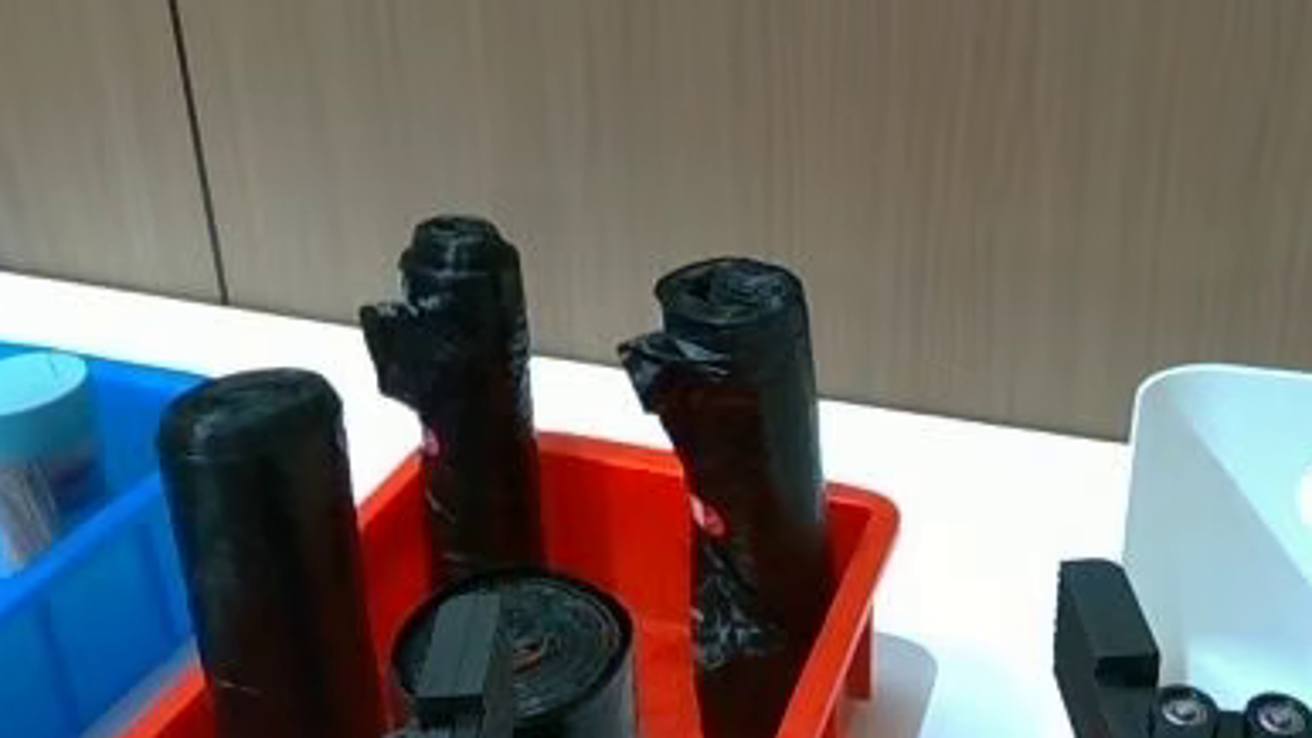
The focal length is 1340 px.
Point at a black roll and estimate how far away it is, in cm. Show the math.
Location: (256, 460)
Endpoints: (202, 658), (367, 634)
Size in the image = √((367 − 202)² + (658 − 634)²) = 167 px
Actual size ≈ 4.1 cm
Distance = focal length × actual size ÷ size in the image = 1340 × 4.1 ÷ 167 = 32.9 cm
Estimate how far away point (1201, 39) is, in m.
0.54
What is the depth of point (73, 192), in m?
0.76
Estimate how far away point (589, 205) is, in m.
0.66
